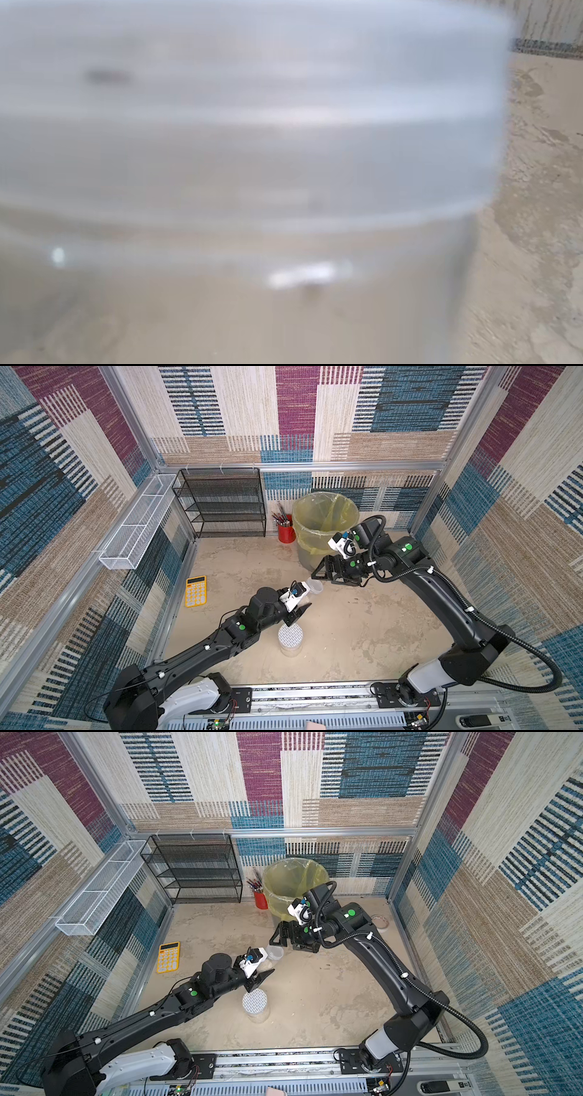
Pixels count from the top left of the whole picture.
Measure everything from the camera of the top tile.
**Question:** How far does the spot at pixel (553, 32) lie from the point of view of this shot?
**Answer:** 62.8 cm

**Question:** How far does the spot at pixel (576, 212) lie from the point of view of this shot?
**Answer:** 42.6 cm

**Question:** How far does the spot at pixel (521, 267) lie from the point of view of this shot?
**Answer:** 39.0 cm

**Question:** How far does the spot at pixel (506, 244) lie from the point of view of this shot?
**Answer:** 40.3 cm

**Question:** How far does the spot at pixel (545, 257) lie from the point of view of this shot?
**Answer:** 39.5 cm

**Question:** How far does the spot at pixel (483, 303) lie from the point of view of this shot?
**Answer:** 36.8 cm

